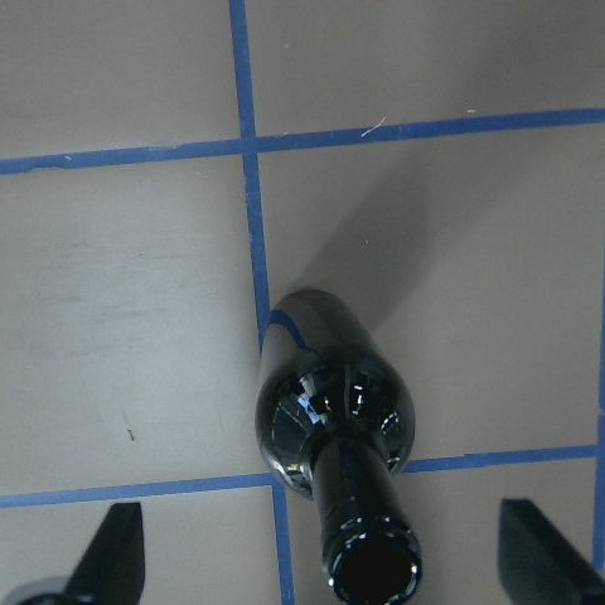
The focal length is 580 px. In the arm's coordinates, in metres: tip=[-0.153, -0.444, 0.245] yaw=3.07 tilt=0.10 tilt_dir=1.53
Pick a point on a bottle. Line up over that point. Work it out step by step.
Bottle: at (334, 419)
Going straight down, the gripper lands at: (301, 401)
Offset right in the picture ~ 0.012 m
Offset up in the picture ~ -0.004 m
Picture right, in the arm's axes = (cos(yaw), sin(yaw)) = (cos(3.07), sin(3.07)) = (-0.997, 0.072)
Picture up, in the arm's axes = (-sin(yaw), cos(yaw)) = (-0.072, -0.997)
Move = offset right * picture right + offset up * picture up = 0.012 * (-0.997, 0.072) + (-0.004) * (-0.072, -0.997) = (-0.012, 0.005) m
Target = tip + move = (-0.153, -0.444) + (-0.012, 0.005) = (-0.165, -0.439) m
Length of the move = sqrt((-0.012)**2 + 0.005**2) = 0.013 m
Lined up before the move (within 0.02 m)? 0.013 < 0.02, so yes
